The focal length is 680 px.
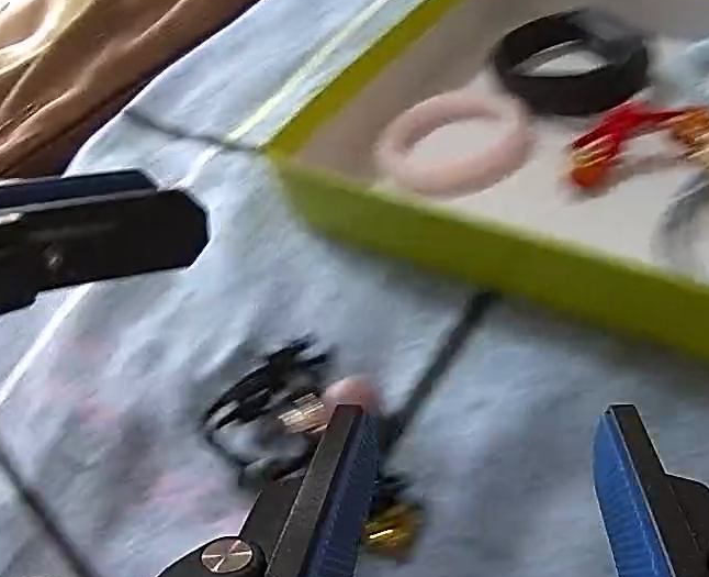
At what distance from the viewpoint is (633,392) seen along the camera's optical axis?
0.511 feet

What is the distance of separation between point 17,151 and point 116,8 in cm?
22.9

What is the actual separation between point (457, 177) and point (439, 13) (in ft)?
0.297

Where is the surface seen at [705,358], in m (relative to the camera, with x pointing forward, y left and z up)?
(0.153, -0.087, -0.019)

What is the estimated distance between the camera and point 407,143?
24.8 centimetres

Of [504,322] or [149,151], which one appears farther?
[149,151]

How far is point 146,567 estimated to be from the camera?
0.173 m

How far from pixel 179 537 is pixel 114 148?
22.1 centimetres

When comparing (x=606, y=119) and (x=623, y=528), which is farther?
(x=606, y=119)

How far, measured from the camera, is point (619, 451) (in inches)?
3.89

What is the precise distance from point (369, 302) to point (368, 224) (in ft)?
0.078

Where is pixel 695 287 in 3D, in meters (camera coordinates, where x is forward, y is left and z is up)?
(0.132, -0.073, 0.000)

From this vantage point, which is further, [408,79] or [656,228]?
[408,79]

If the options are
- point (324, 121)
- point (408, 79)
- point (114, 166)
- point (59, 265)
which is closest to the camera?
point (59, 265)

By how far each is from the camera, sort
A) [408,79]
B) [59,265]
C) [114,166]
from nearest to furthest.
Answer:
[59,265] < [408,79] < [114,166]

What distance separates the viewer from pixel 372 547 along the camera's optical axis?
156mm

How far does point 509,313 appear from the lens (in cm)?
18.6

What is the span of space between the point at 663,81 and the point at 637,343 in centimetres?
11.7

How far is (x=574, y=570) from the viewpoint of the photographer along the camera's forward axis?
0.444 feet

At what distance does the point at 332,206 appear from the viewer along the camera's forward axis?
0.214 m

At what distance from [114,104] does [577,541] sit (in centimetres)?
56.5

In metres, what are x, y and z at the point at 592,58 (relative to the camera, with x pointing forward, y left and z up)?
(0.248, -0.093, 0.093)

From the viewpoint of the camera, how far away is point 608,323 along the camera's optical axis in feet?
0.543
